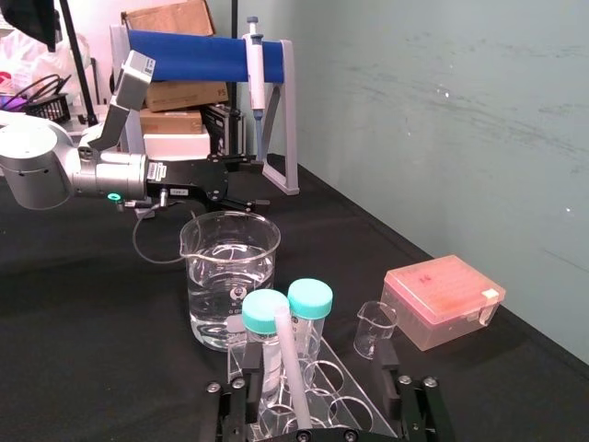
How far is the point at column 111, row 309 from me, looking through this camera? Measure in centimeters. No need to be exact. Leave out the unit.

41

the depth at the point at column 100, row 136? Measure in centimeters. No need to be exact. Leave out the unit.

38

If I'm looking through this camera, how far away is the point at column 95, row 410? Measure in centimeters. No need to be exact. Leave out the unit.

31

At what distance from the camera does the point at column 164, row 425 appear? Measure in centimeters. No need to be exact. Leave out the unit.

30

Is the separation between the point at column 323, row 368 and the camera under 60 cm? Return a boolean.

true

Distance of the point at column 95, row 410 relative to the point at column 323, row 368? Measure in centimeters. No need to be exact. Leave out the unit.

20

